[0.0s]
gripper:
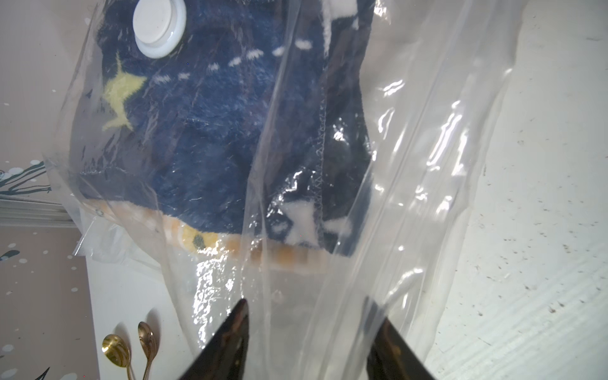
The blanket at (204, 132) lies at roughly 6.2 inches from the camera.
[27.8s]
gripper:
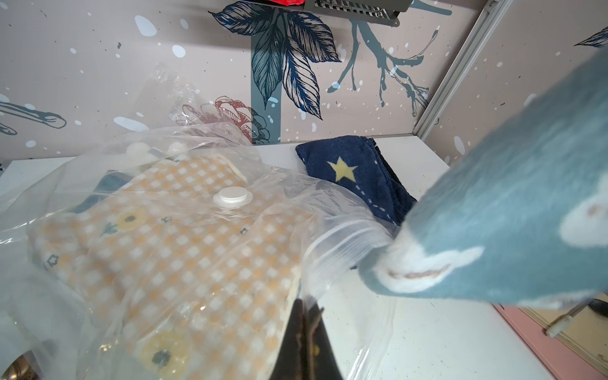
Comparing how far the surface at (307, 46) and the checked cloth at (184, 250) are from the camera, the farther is the surface at (307, 46).
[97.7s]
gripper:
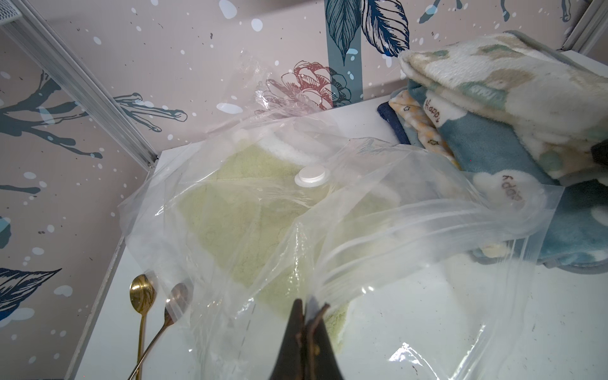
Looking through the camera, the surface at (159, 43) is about 18.0 inches away.
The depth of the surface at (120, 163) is 21.3 inches.
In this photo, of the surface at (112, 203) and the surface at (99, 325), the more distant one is the surface at (112, 203).
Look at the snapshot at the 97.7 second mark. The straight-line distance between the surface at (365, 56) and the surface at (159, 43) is 18.8 inches.
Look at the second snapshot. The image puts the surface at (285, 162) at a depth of 22.6 inches.
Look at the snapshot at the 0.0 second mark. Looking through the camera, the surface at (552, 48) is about 7.0 inches away.
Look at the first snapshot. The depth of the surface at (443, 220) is 7.4 inches.
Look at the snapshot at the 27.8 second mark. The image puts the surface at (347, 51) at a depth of 23.0 inches.
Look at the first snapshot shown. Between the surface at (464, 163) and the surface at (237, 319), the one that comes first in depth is the surface at (237, 319).
